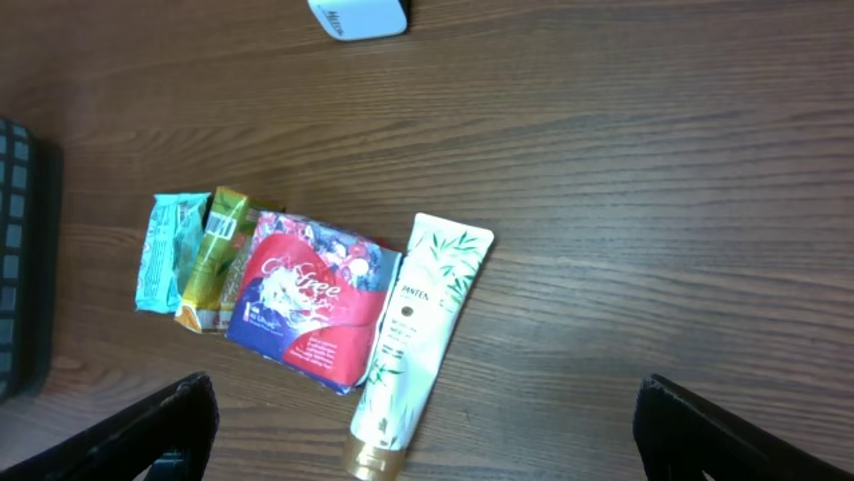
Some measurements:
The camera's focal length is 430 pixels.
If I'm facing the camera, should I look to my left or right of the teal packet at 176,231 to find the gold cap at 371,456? left
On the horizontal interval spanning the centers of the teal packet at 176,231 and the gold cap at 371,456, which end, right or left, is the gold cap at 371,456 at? right
